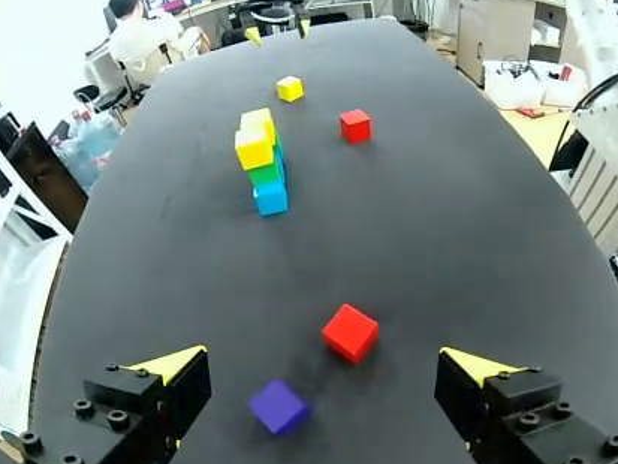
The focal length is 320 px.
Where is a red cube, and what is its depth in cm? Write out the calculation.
Location: (349, 334)
Endpoints: (337, 353), (364, 313)
Span in the image = √((364 − 337)² + (353 − 313)²) = 48 px
Real span ≈ 3.6 cm
Distance from the camera = focal length × real span ÷ span in the image = 320 × 3.6 ÷ 48 = 24.0 cm
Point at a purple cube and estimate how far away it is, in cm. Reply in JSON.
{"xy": [279, 407], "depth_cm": 19.5}
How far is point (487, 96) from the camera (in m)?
1.76
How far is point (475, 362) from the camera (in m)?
0.09
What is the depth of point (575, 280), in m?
0.23
